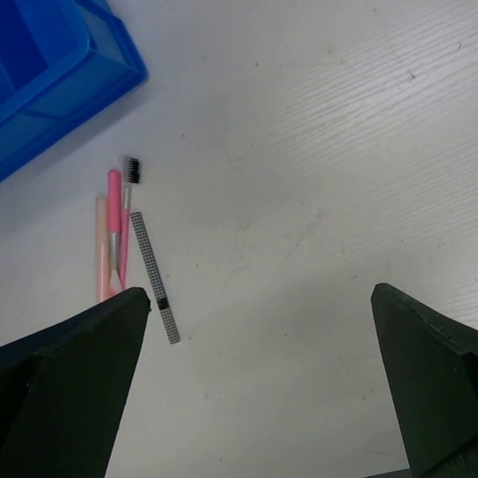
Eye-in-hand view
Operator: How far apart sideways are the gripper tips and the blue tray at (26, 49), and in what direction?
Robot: Left by 0.21 meters.
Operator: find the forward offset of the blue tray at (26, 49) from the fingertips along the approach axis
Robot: 0.27 meters.
